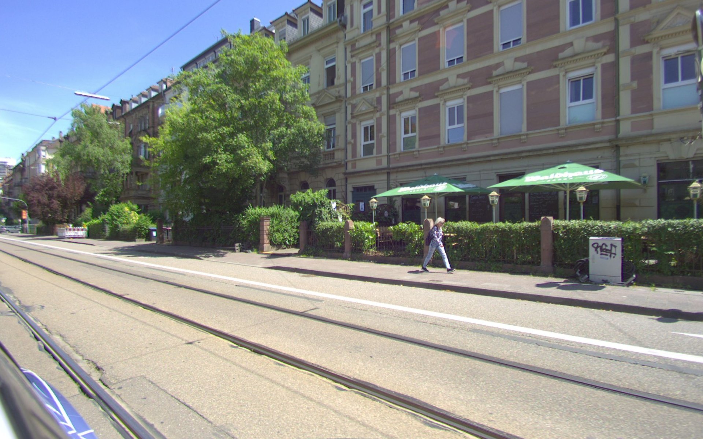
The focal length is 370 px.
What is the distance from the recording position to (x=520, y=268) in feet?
32.1

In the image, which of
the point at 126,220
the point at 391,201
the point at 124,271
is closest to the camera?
the point at 124,271

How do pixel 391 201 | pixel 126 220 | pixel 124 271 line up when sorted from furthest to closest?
pixel 126 220
pixel 391 201
pixel 124 271

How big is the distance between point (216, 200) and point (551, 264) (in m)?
18.4

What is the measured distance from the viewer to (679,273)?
7810mm

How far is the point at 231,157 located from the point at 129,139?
31.2 metres

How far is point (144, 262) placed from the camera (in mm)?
13090

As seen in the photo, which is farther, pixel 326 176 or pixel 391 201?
pixel 326 176

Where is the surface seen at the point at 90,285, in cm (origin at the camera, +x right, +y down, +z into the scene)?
(-571, 147, 817)

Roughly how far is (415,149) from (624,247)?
11.7 m

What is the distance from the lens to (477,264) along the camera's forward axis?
10.7 meters

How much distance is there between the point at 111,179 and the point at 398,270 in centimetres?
4097

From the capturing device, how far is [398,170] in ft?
64.4

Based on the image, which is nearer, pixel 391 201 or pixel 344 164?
pixel 391 201

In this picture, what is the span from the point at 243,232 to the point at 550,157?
47.8 feet

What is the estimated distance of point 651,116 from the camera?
12.6 m

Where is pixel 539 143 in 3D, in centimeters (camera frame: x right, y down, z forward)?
(794, -299, 1500)

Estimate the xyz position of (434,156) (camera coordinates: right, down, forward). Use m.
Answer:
(4.41, -2.99, 18.14)

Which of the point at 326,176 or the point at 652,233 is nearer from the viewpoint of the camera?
the point at 652,233

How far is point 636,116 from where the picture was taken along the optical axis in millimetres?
12871

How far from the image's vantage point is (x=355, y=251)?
13866 mm

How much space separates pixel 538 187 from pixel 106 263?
16.6 m

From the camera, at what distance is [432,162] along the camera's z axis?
18.1 meters
